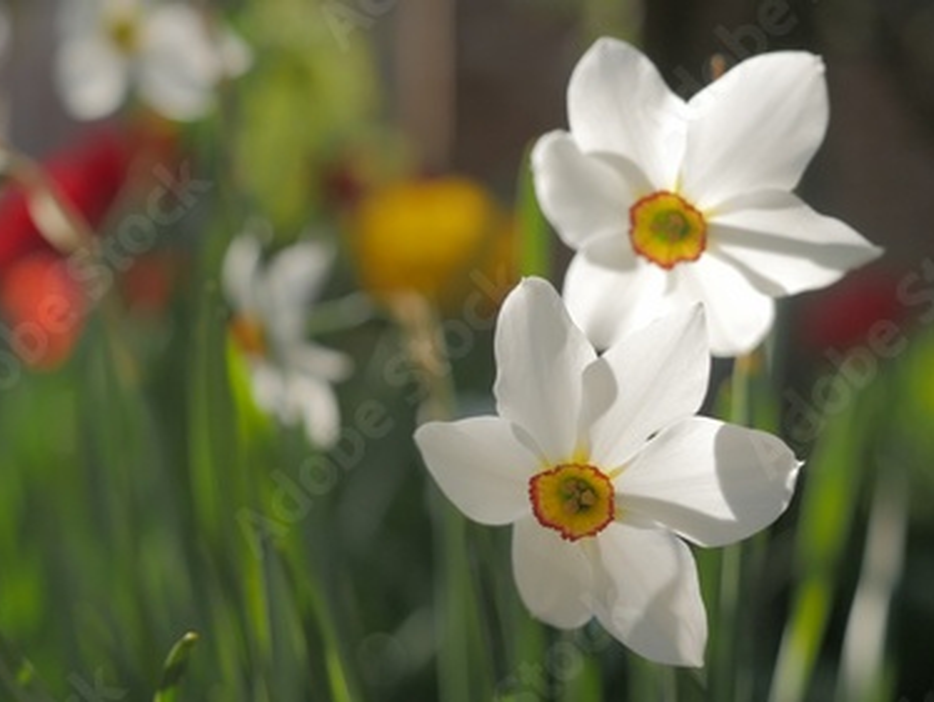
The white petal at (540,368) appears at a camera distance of 44.1 cm.
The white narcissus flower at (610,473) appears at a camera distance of 44.8 cm.
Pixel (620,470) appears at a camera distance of 44.7 cm.
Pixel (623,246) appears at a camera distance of 48.0 cm.
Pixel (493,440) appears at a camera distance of 44.4 cm.
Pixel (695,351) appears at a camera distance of 43.7 cm.
